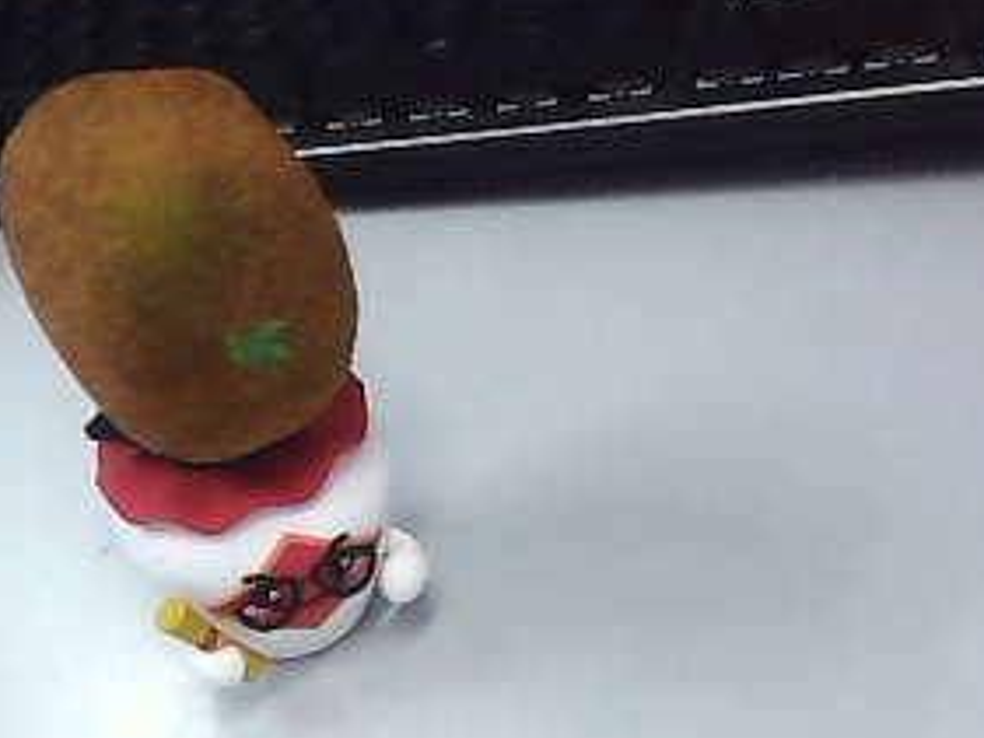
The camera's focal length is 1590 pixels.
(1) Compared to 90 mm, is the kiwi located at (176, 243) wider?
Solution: No.
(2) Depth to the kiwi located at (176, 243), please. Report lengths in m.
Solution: 0.236 m.
